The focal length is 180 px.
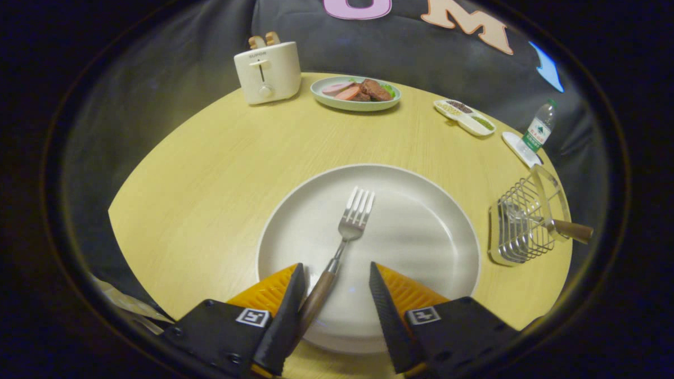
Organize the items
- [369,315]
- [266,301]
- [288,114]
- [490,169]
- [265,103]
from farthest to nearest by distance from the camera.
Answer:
[265,103] → [288,114] → [490,169] → [369,315] → [266,301]

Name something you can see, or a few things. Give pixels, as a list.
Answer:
- small white saucer (517, 143)

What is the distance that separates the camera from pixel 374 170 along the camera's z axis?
0.206 meters

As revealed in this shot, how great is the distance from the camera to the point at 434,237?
0.564ft

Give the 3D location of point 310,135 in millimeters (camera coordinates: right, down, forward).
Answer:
(-44, -106, 299)

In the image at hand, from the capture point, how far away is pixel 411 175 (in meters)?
0.197

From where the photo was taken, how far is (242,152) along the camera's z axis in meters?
0.278

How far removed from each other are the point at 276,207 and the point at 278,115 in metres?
0.281

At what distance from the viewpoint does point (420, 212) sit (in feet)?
0.630

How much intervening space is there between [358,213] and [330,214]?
2.9cm

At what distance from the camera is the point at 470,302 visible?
5.8 centimetres

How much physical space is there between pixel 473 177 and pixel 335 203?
0.227m

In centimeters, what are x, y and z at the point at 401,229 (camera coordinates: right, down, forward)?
(6.8, 4.8, 18.3)

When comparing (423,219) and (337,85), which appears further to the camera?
(337,85)

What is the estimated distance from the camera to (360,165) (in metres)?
0.204

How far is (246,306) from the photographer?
0.074 meters

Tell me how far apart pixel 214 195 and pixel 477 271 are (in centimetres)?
33.7

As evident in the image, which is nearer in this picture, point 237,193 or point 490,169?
point 237,193
